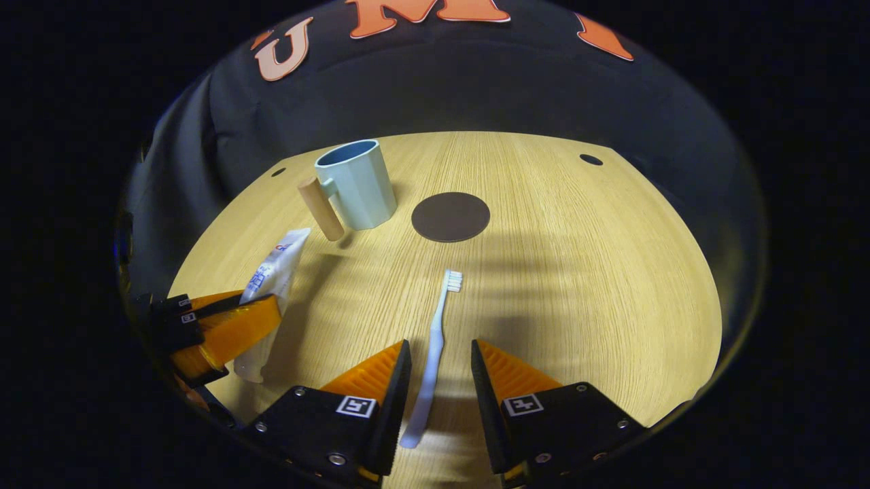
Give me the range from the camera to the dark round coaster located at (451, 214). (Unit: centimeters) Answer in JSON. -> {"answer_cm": 25.0}
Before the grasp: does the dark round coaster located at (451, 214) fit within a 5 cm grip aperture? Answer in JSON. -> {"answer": false}
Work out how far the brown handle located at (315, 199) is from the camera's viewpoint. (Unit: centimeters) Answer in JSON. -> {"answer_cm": 17.4}
